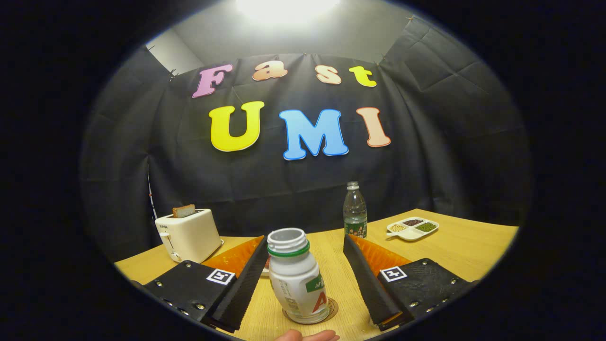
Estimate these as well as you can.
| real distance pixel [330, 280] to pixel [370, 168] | 681 mm. |
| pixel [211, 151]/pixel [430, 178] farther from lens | Pixel [430, 178]. |
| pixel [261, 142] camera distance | 685 mm. |
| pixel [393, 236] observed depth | 364 mm. |
